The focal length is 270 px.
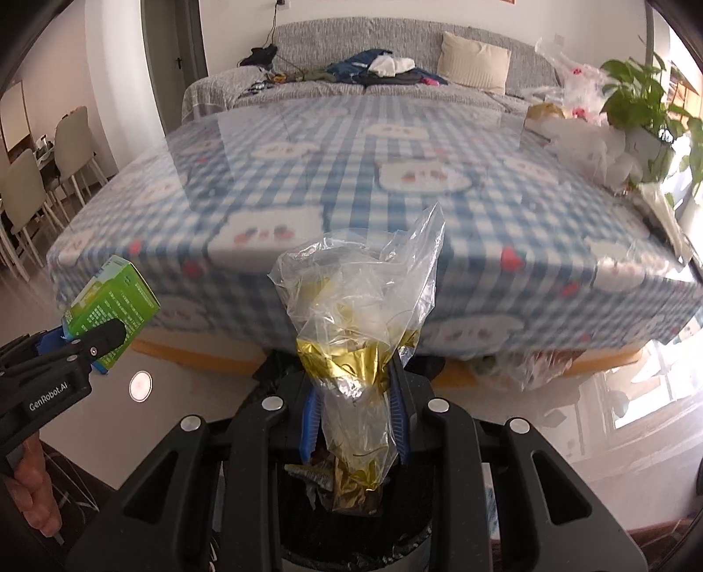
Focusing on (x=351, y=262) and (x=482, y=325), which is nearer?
(x=351, y=262)

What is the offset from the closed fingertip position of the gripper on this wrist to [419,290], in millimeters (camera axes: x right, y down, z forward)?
(25, -35, -17)

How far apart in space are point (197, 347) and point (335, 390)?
1.492ft

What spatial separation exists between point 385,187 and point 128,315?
242 mm

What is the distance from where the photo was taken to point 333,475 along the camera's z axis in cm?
39.0

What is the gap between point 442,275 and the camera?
196 mm

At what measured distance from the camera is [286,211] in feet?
0.720

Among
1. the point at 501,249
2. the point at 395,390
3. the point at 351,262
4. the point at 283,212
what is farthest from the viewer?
the point at 283,212

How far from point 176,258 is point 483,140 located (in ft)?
1.452

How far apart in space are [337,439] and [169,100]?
384.0 centimetres

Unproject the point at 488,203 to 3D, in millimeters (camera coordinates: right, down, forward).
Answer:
(124, -79, 228)

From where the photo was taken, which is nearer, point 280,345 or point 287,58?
point 280,345

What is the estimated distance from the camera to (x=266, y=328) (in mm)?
268

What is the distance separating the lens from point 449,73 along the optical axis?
3.755 ft

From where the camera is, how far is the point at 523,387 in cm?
35.2

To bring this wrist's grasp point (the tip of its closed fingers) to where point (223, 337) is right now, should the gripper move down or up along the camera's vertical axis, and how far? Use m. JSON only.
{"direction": "down", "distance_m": 0.026}

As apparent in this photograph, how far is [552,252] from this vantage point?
18.5cm

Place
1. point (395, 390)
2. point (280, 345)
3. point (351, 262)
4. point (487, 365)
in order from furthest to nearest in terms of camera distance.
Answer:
1. point (487, 365)
2. point (280, 345)
3. point (351, 262)
4. point (395, 390)

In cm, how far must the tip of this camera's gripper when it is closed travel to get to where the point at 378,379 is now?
3.3

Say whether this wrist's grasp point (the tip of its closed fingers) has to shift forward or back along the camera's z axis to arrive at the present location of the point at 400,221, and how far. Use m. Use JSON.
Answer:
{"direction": "forward", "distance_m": 0.077}

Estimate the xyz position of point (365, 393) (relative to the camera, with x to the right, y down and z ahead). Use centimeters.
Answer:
(0.3, 3.8, 9.3)

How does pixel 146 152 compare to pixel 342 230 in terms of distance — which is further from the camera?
pixel 146 152

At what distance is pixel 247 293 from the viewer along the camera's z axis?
22.6cm

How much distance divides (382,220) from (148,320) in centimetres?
19.8

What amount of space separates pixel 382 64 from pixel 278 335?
1.390 metres

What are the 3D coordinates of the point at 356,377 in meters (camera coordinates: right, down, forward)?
(-0.001, 0.032, 0.093)

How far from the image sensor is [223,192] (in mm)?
252
